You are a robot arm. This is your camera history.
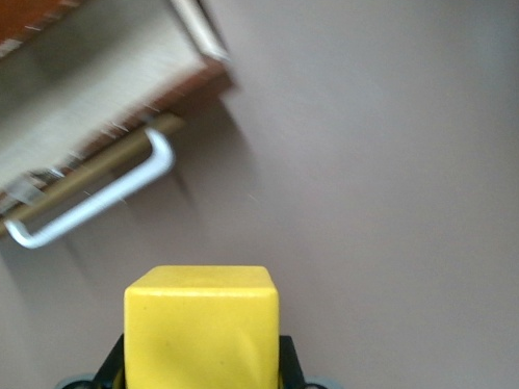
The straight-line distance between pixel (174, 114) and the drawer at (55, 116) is 142 mm.
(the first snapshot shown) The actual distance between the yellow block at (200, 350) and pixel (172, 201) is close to 375 mm.
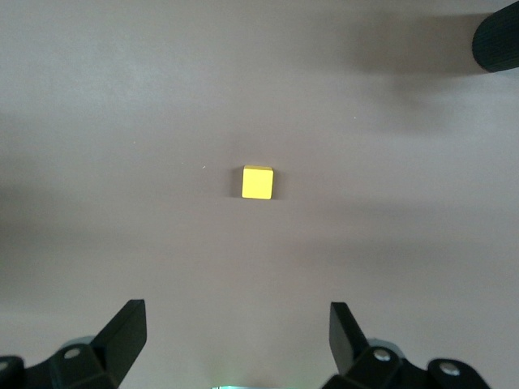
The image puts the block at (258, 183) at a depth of 537 mm.
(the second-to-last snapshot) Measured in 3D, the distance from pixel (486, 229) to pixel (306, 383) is 419 mm.
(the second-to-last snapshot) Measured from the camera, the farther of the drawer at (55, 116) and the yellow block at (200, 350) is the drawer.
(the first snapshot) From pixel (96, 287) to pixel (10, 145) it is 206 mm.
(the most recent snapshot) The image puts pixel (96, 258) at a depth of 609 mm.
